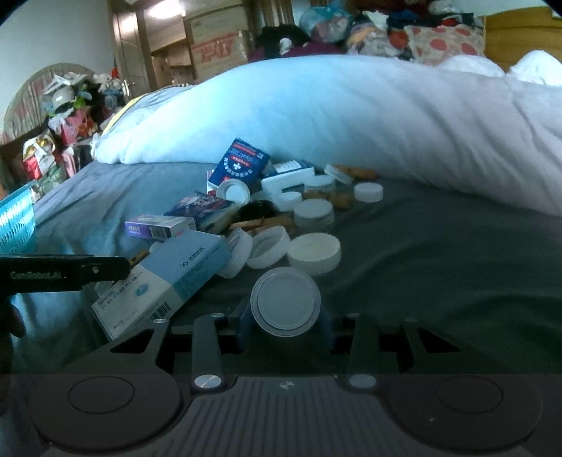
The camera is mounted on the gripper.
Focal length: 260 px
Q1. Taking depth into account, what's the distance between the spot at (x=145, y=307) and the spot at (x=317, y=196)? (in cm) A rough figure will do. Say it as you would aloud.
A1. Twenty-one centimetres

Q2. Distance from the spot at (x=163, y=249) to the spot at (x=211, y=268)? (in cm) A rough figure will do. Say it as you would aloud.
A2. Five centimetres

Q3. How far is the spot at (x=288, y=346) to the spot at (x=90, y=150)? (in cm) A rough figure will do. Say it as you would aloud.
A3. Two hundred four centimetres

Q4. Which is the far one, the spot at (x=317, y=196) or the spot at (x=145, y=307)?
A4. The spot at (x=317, y=196)

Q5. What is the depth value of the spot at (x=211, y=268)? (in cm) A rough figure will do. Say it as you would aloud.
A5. Nineteen centimetres

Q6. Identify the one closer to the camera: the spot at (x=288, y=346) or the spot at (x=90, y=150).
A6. The spot at (x=288, y=346)

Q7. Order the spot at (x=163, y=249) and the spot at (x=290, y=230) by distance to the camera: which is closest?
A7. The spot at (x=163, y=249)

